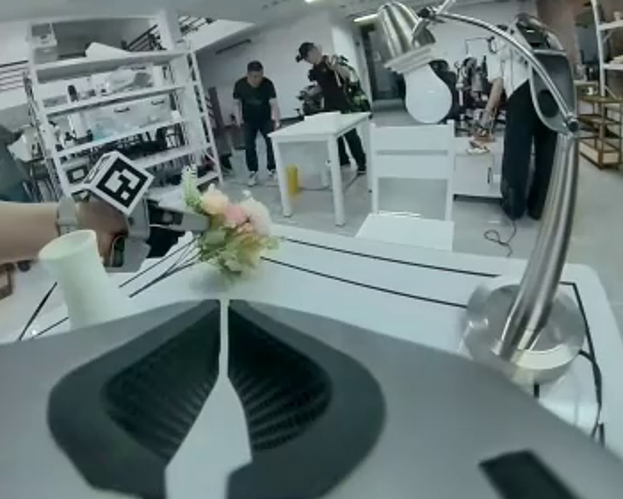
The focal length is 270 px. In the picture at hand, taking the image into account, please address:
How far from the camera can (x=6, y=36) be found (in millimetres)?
2108

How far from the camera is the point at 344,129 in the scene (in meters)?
1.841

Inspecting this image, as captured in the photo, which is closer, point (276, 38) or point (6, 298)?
point (6, 298)

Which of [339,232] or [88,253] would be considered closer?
[88,253]

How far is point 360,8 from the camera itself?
4.581 metres

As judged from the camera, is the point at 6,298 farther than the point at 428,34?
Yes

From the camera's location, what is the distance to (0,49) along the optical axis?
2.320m

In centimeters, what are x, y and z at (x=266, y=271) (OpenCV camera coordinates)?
(-7.8, 4.0, 48.0)

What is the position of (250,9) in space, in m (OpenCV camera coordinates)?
(-0.864, -4.357, 3.600)

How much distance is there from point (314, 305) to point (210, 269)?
0.698 ft

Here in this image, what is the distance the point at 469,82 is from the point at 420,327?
5.258 metres

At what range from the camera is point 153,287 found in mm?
455

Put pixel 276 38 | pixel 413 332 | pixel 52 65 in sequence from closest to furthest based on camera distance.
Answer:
pixel 413 332 → pixel 52 65 → pixel 276 38

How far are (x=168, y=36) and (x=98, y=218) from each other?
3.806m

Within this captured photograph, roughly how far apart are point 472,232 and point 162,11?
4253 millimetres

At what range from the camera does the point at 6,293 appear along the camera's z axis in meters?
1.382

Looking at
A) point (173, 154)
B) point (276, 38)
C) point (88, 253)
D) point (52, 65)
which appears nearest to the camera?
point (88, 253)

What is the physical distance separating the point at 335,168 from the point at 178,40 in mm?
2939

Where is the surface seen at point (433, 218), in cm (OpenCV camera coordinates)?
(95.2, -20.6, 213.5)

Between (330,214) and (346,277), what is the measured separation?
6.438 feet

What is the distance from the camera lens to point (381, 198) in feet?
8.335

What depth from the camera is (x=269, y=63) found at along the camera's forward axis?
4.761 meters

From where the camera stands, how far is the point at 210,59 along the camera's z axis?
175.58 inches
